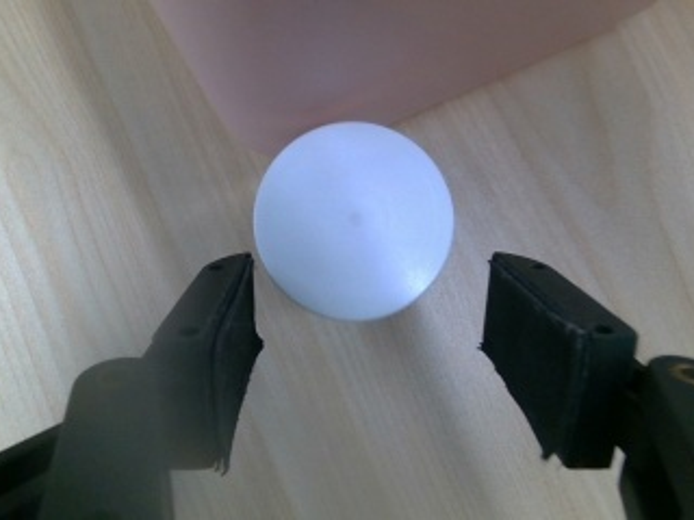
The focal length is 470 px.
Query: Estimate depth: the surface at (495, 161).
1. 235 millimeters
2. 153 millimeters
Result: 2
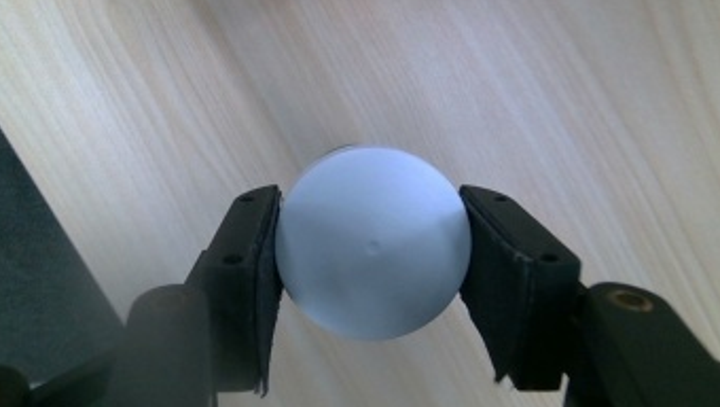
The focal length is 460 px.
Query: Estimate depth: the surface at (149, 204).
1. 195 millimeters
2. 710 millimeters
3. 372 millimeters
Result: 1
